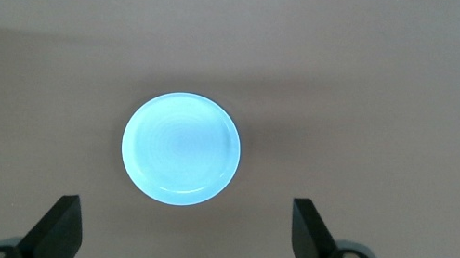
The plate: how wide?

around 0.186 m

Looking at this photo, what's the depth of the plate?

around 0.580 m

